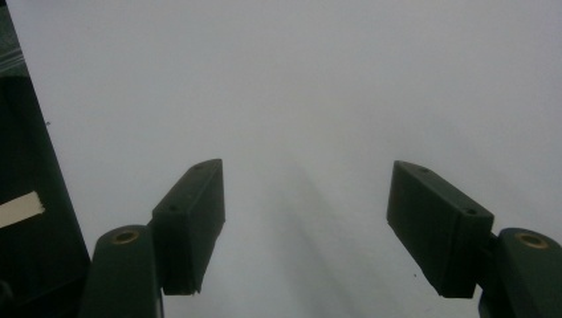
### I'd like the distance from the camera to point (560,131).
19.7cm

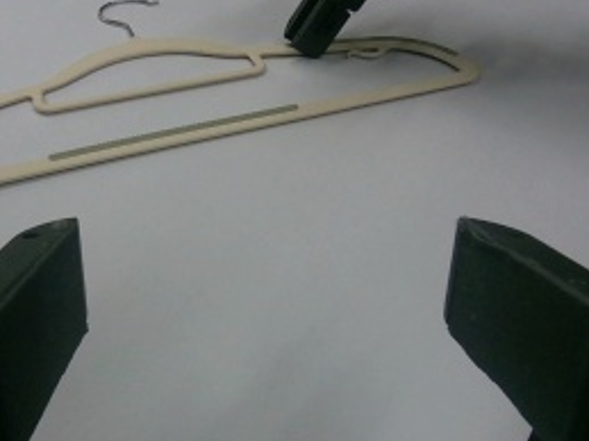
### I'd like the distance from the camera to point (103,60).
33.7cm

